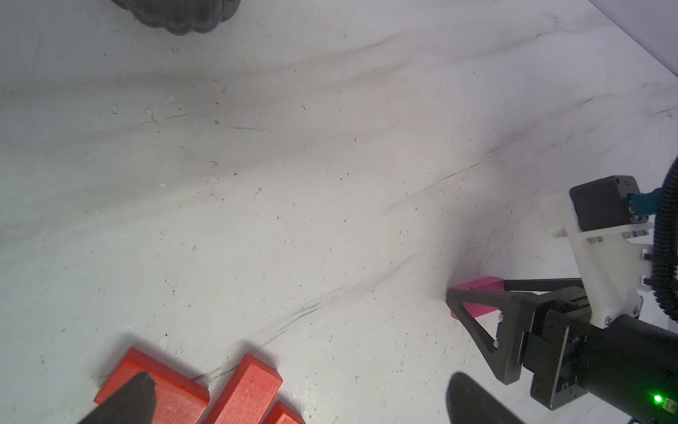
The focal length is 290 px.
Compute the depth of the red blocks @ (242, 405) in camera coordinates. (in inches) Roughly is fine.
Depth: 7in.

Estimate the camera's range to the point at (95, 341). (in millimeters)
Close to 160mm.

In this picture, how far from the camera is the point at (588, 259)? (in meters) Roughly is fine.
Close to 0.23m.

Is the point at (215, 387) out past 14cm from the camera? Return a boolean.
true

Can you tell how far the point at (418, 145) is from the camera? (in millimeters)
Looks like 286mm.

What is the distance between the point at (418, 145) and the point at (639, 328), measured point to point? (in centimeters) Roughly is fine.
Roughly 19cm.

